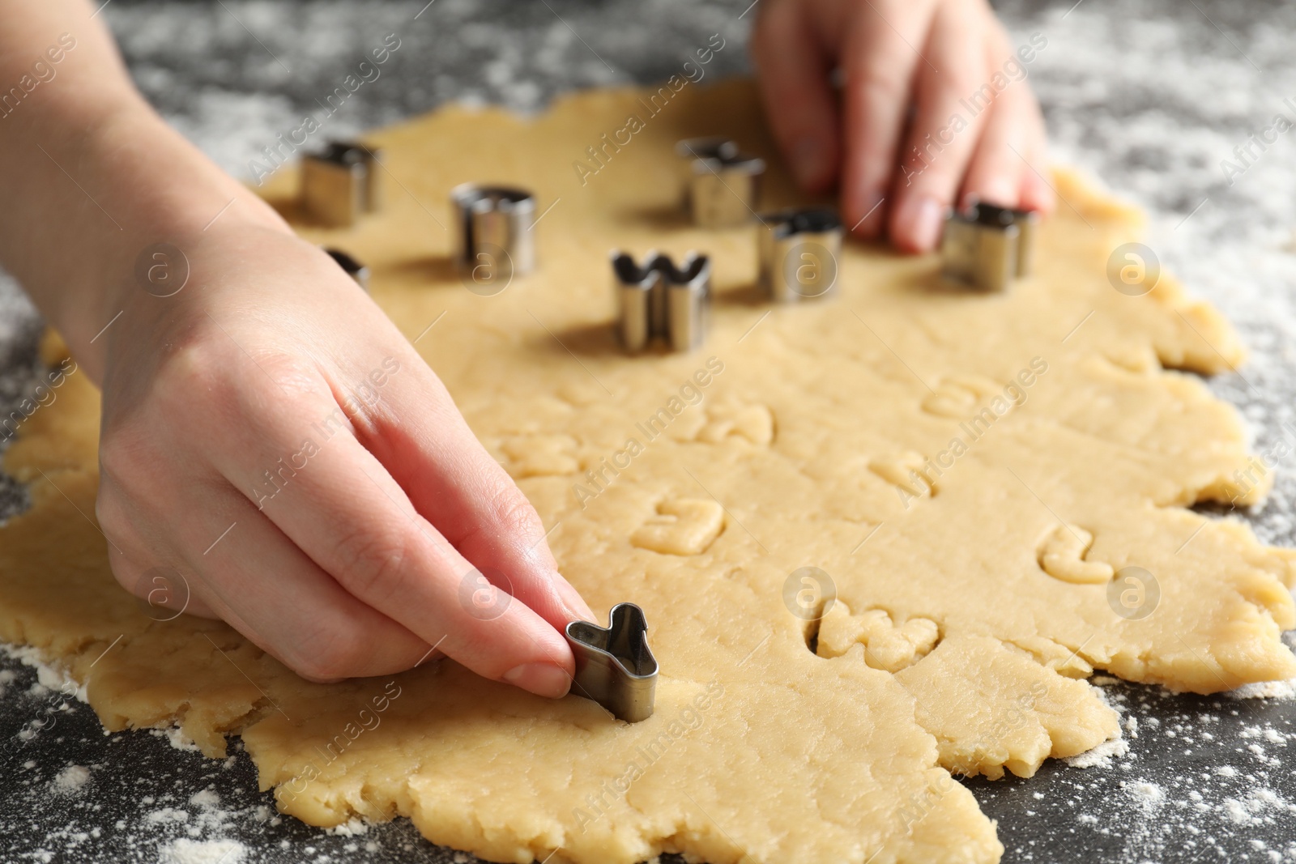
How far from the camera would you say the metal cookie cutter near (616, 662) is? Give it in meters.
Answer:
The depth is 0.340 meters.
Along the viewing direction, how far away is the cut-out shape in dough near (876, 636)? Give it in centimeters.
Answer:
The camera is 37.0 centimeters from the cut-out shape in dough near (876, 636).
